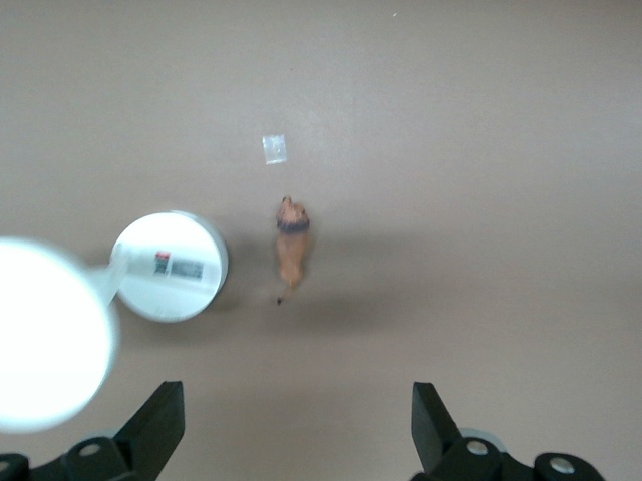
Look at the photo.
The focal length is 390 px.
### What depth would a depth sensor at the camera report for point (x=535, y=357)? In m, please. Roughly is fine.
0.50 m

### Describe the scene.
A small brown animal figure lies on a plain greyish-beige surface, with a small pale scrap just above it. On the left are a white round object with a label and a bright white round shape. Two black gripper fingers reach in from the bottom edge.

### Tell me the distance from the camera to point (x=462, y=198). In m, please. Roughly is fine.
0.46 m

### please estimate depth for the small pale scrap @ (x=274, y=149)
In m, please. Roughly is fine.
0.43 m

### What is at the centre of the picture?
It is a small brown animal figurine with a dark band around it and a thin tail.

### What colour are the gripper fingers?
Black

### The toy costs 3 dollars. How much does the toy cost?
3 dollars

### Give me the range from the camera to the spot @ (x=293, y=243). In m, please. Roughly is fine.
0.40 m

